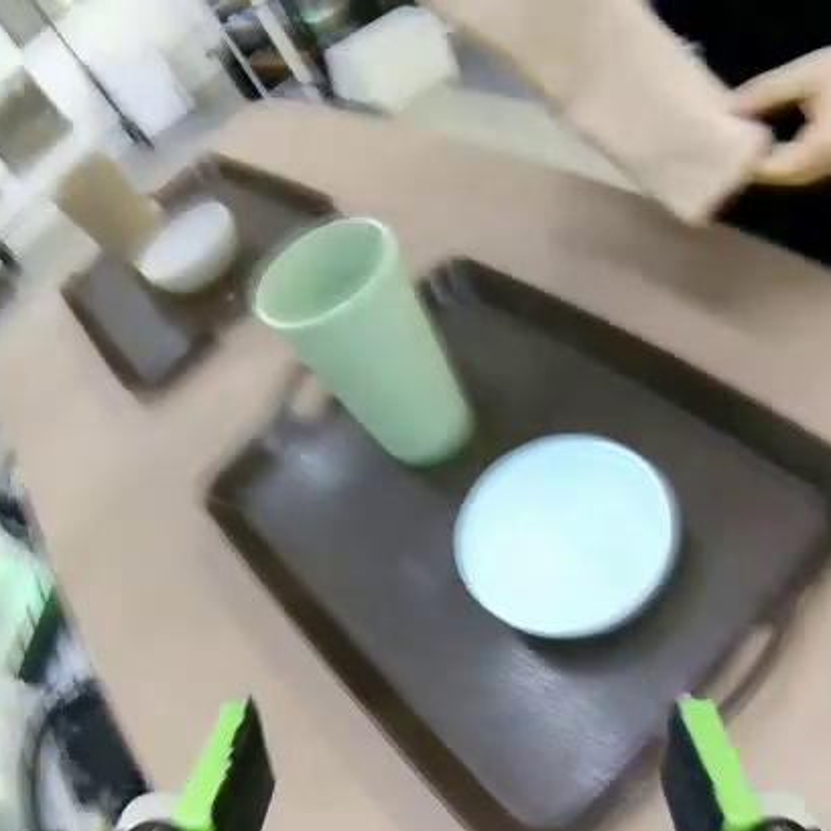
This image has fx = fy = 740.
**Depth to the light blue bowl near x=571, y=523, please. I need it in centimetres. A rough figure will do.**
About 39 cm

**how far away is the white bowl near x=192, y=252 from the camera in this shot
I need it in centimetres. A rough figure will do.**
About 70 cm

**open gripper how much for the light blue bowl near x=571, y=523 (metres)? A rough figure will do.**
About 0.12 m

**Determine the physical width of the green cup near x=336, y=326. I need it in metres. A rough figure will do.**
About 0.07 m

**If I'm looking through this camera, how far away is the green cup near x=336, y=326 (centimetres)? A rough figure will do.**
About 38 cm

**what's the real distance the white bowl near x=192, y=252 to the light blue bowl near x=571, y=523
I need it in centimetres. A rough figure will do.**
About 53 cm

